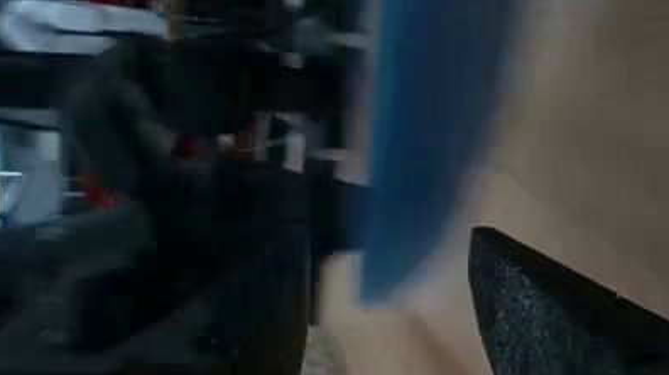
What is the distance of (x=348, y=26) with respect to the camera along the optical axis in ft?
1.634

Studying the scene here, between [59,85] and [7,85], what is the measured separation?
37 millimetres

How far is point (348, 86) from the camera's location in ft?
1.700

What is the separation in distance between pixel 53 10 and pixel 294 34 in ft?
6.911

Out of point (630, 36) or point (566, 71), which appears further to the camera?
point (566, 71)

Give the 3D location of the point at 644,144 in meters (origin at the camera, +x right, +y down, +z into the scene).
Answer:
(0.115, -0.016, 0.199)

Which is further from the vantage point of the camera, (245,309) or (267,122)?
(267,122)

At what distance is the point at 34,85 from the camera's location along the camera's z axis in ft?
1.431

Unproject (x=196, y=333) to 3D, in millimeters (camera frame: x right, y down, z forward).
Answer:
(-16, 17, 65)

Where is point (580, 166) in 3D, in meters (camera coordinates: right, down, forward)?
(0.105, -0.009, 0.230)

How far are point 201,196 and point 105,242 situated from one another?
0.048 metres

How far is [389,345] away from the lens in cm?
42.2

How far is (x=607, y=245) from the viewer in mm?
215

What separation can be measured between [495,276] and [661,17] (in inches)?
6.15

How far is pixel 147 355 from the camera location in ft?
0.199

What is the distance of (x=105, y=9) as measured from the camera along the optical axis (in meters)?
2.312

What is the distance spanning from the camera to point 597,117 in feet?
0.725

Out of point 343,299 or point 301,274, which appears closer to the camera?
point 301,274

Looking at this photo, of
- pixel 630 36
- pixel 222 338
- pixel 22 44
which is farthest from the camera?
pixel 22 44

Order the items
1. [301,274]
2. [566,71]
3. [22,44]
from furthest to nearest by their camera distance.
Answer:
[22,44] > [566,71] > [301,274]

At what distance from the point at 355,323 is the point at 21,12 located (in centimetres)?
230.7

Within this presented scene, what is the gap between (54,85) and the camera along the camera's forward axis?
440mm

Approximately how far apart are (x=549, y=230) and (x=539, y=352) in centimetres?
18.4
